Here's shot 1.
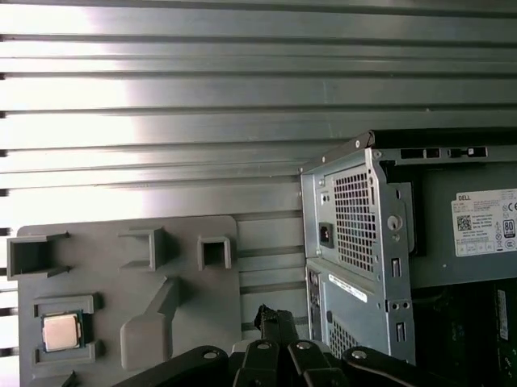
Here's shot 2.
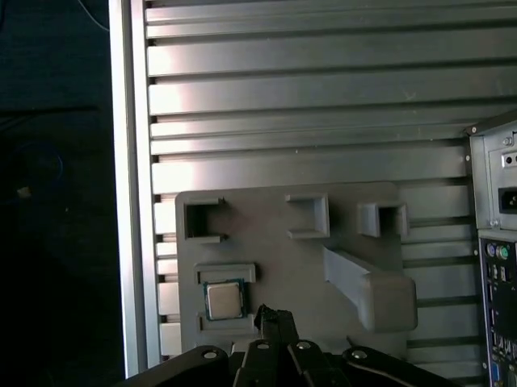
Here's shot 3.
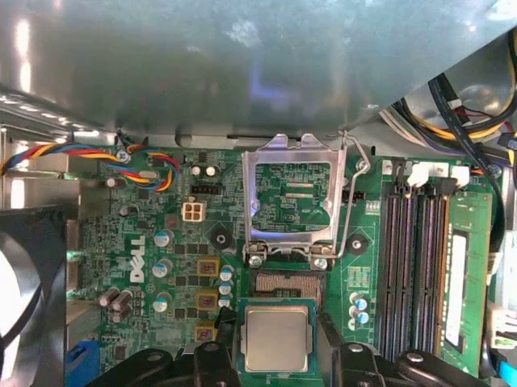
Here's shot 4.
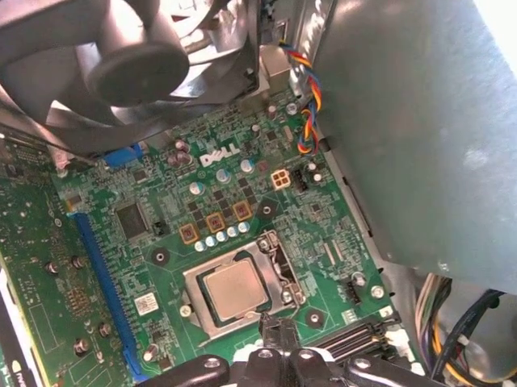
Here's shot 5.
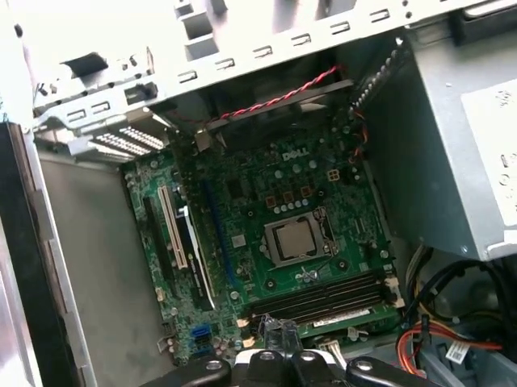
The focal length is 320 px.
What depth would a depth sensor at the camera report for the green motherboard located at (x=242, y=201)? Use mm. Looks like 333 mm.
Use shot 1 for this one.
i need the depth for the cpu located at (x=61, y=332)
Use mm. 303 mm or so.
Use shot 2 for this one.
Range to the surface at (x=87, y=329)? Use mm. Maybe 1156 mm.
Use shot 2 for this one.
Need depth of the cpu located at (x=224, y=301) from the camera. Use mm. It's 295 mm away.
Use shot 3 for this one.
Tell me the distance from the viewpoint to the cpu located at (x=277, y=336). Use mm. 150 mm.
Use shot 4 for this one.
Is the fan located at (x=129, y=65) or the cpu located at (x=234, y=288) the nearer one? It looks like the fan is nearer.
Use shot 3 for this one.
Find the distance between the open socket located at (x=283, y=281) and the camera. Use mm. Depth: 175 mm.
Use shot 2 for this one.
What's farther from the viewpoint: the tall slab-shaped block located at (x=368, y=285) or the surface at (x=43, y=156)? the surface at (x=43, y=156)
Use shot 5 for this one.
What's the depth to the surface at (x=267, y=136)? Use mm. Roughly 287 mm.
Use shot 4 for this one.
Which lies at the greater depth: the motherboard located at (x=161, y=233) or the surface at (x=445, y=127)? The farther one is the motherboard located at (x=161, y=233).
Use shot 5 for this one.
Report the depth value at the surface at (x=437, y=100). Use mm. Roughly 183 mm.
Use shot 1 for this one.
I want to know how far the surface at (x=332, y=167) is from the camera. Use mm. Roughly 280 mm.
